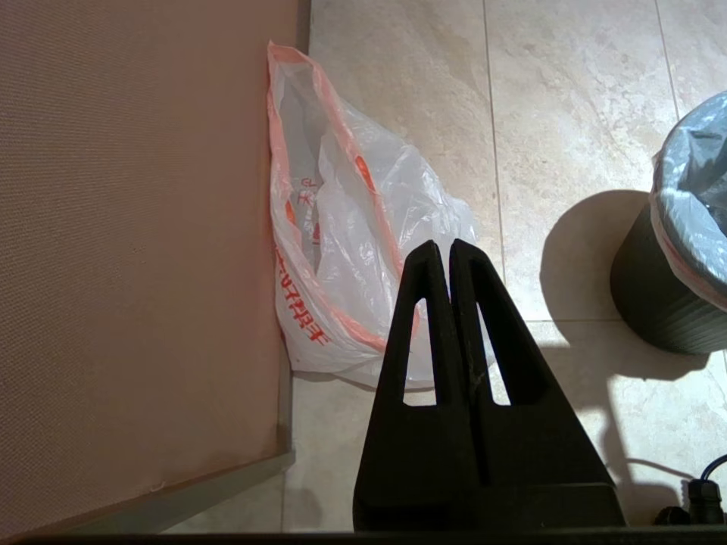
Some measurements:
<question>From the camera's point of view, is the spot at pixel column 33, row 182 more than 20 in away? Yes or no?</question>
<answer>no</answer>
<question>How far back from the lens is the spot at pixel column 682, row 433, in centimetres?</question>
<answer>roughly 63.9 cm</answer>
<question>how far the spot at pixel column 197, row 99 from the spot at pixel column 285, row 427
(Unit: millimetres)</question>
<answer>roughly 396 mm</answer>
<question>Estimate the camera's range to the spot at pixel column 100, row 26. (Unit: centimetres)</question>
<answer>roughly 24.9 cm</answer>
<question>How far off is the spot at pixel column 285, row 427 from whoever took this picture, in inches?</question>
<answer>roughly 23.8 in</answer>
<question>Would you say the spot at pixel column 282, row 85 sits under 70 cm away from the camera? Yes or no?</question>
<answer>yes</answer>
